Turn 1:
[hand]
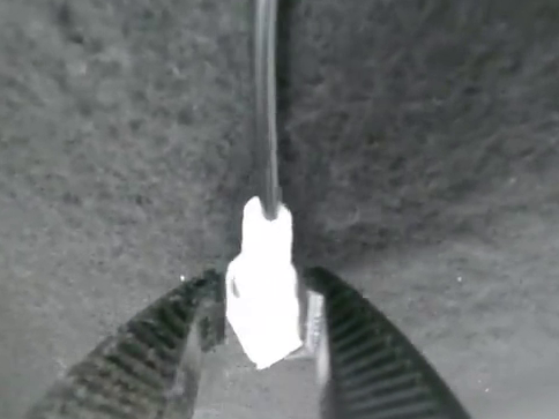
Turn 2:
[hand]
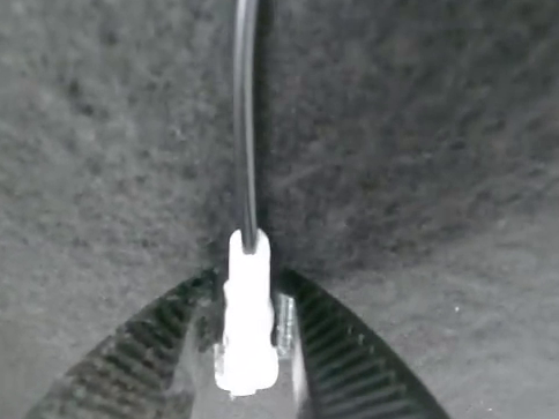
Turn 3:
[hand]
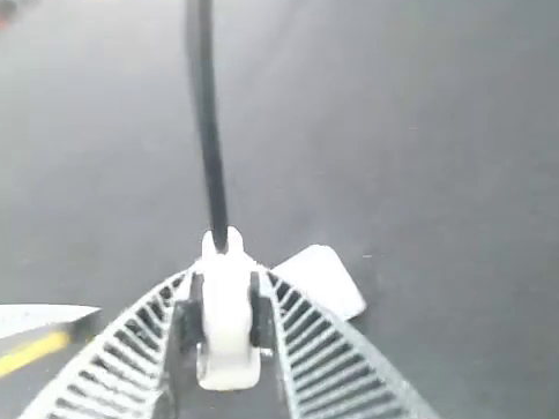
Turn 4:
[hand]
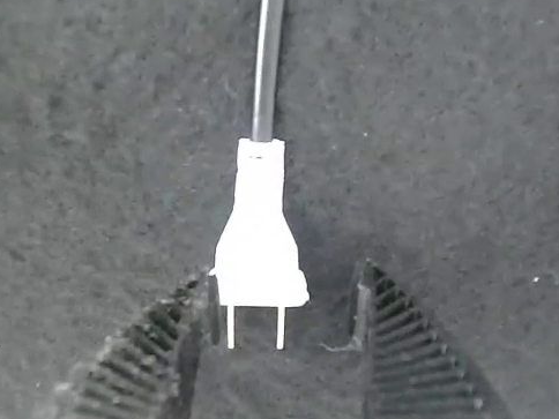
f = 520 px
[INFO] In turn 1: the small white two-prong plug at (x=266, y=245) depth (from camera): 105 millimeters
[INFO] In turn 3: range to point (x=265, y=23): 450 millimeters
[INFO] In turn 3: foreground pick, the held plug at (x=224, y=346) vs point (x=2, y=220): The held plug at (x=224, y=346)
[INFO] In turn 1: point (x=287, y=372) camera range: 187 millimeters
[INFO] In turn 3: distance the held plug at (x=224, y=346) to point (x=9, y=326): 116 millimeters
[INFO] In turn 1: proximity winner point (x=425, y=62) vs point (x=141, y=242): Point (x=425, y=62)
